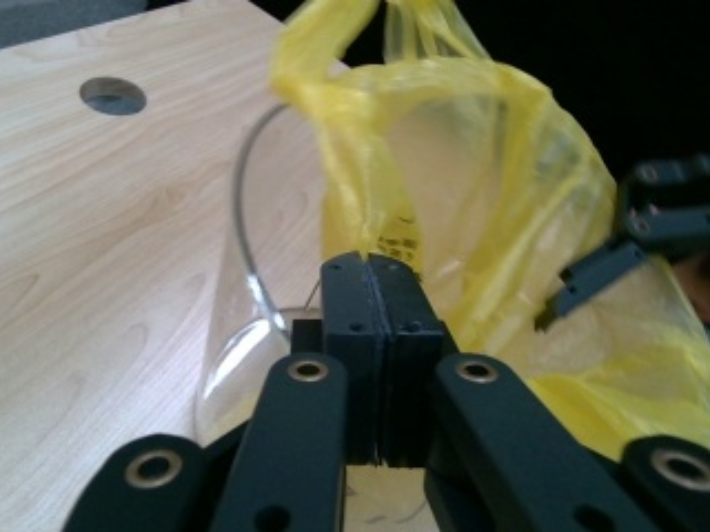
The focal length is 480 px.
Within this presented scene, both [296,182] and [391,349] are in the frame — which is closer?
[391,349]

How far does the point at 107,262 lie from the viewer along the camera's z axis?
0.904 feet

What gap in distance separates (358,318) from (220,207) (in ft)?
0.89

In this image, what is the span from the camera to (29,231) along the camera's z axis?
26.8cm

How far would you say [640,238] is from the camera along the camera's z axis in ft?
0.57

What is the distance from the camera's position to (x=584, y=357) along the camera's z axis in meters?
0.18

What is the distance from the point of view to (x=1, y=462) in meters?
0.20

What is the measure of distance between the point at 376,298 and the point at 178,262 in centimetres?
23.1

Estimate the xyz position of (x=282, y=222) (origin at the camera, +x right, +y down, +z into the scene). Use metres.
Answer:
(-0.053, -0.032, 0.350)

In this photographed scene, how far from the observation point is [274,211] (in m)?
0.35

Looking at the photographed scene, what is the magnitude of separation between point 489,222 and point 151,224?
0.717ft

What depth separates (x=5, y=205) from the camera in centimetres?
27.2

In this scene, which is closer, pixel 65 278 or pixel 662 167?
pixel 662 167

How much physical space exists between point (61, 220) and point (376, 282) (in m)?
0.26

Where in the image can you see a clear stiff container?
(254,298)

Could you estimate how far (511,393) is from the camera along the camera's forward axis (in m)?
0.07

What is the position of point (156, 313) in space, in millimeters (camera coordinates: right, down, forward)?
(-114, 27, 268)

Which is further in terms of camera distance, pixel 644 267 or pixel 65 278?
pixel 65 278
